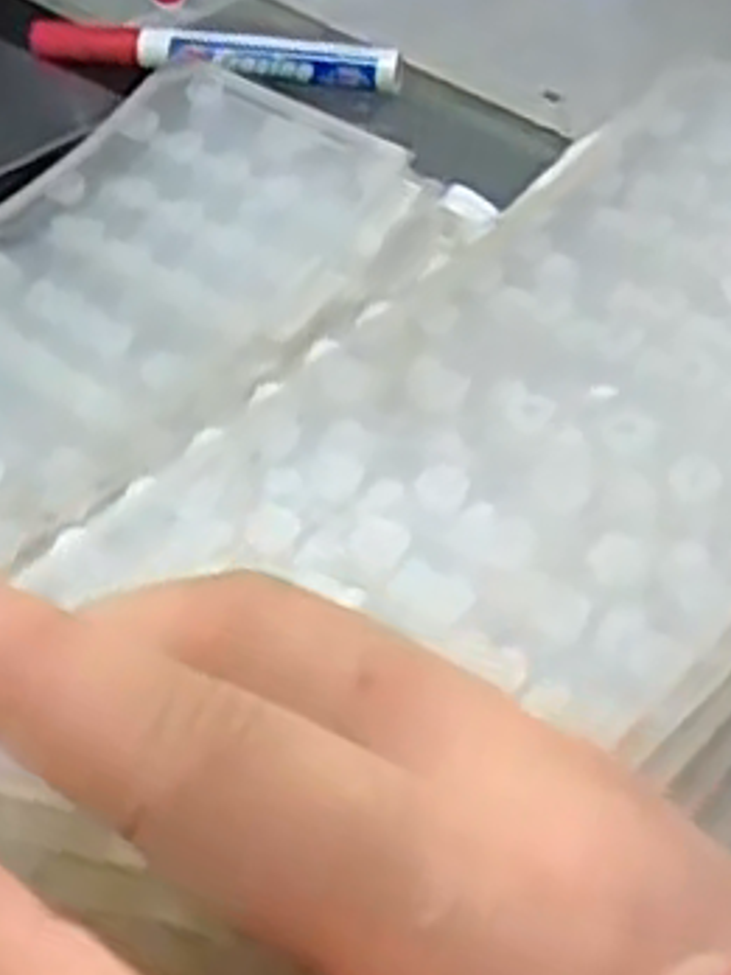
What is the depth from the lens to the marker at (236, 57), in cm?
60.8
